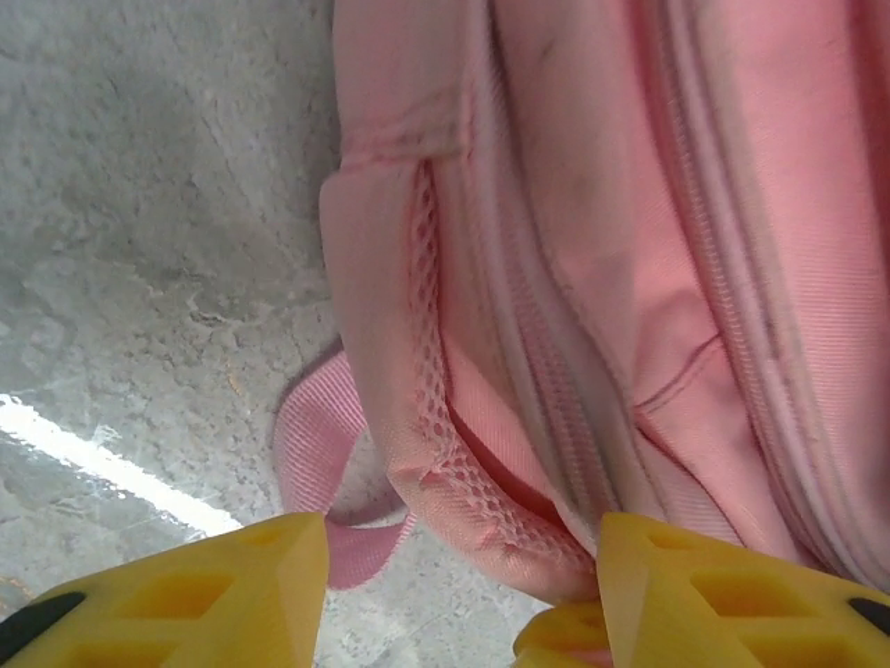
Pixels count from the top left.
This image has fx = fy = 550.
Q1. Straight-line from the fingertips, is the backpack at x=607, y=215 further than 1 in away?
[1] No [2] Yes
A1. 2

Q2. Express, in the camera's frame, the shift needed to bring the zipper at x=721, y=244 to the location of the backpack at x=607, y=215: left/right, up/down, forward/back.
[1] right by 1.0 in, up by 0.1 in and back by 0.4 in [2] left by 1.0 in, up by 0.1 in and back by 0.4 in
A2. 2

